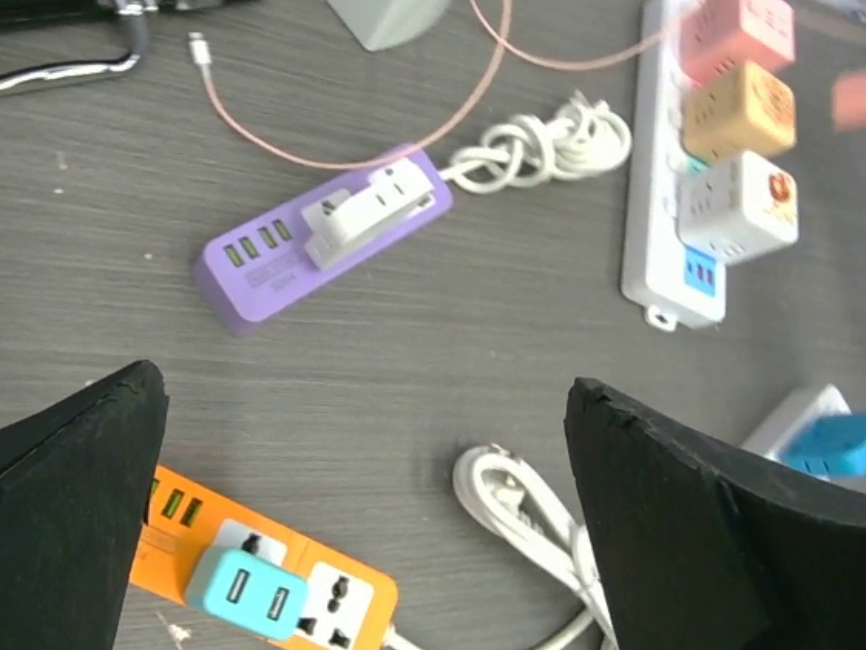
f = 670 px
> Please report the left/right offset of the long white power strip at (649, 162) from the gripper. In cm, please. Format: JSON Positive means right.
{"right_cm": 21.3}
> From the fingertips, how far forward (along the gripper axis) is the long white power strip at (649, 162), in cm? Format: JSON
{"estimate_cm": 33.3}
